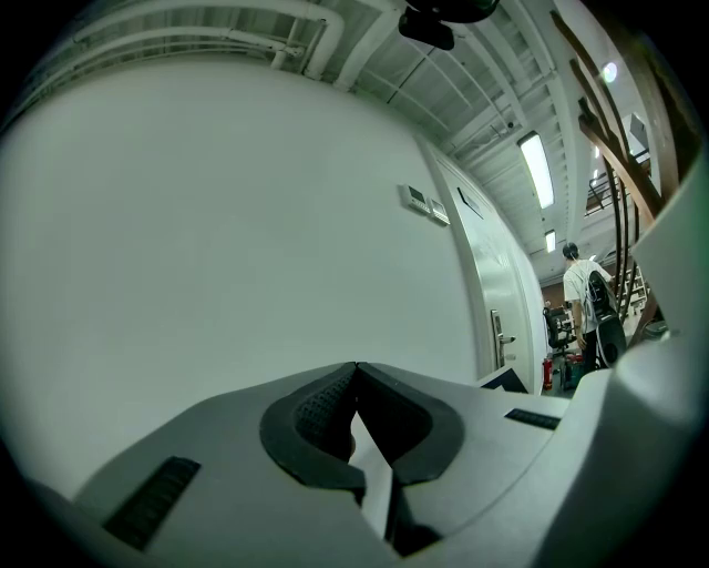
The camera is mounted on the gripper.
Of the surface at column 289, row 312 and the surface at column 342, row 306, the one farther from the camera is the surface at column 342, row 306.
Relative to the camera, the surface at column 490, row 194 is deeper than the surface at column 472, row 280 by 132 cm.
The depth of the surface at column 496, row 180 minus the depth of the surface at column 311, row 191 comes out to 133 cm.
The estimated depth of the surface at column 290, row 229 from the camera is 25 cm.
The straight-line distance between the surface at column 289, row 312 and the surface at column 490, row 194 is 288 cm.
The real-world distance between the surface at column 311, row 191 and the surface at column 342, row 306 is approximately 23 cm.
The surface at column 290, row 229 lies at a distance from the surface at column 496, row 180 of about 271 cm.
